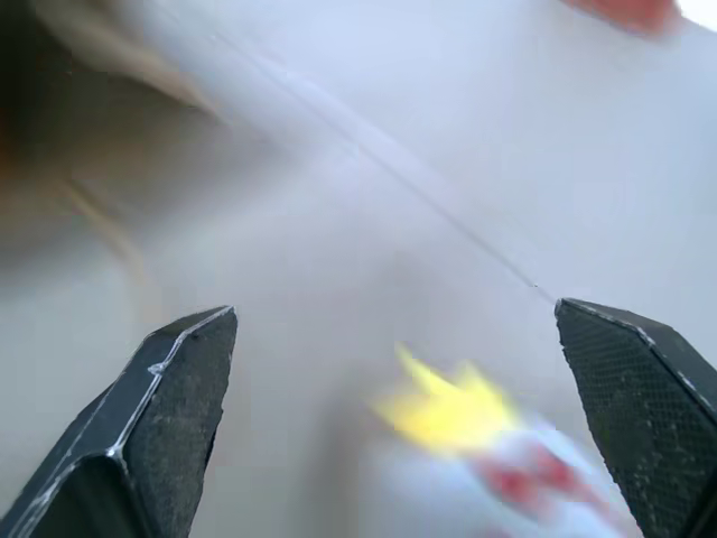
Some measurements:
Looking at this photo, is point 324,191 farther from the camera than point 657,439? yep
Next: point 168,437 or point 594,388, which is closer to the camera? The nearer one is point 168,437.
Distance between point 594,388 and point 324,191 please I'd say 0.138 m.
What is the depth value of point 659,444? It's 0.068 m away.
How far does point 149,452 lie from the point of view of this shot? 0.062 m from the camera.
